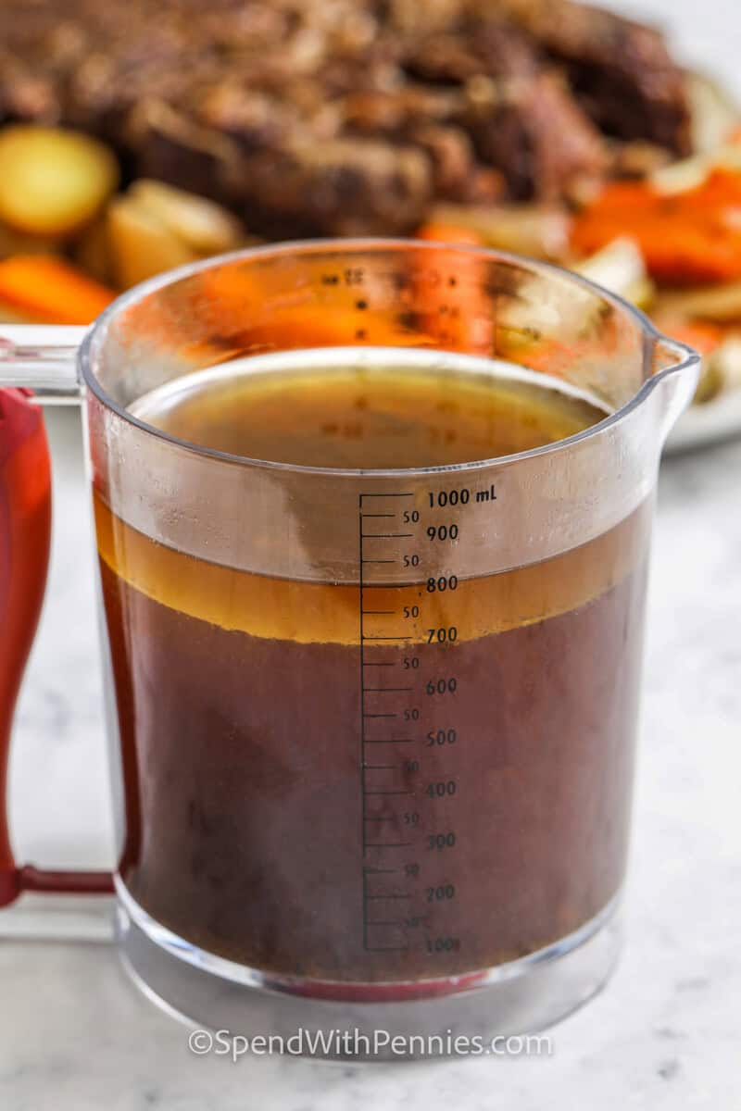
Q: From where this photo was taken, how far away is the cup base (centimeters)? Round it.
A: ~48 centimetres
Q: How long would a straight line from the cup base located at (374, 1020) to point (508, 293) be (centimeters)? Round it.
A: ~15 centimetres
Q: what is distance between point (339, 556) and point (542, 941)
Measure in centimeters. Round it.
A: ~9 centimetres
Q: depth from camera for point (339, 556)
Measure in centimeters. Round it.
A: ~44 centimetres
Q: Give the depth of point (542, 941) relative to the camera. Measure in centimeters. Round it.
A: ~49 centimetres
Q: Is point (495, 744) at less than 24 centimetres from the camera?
A: no
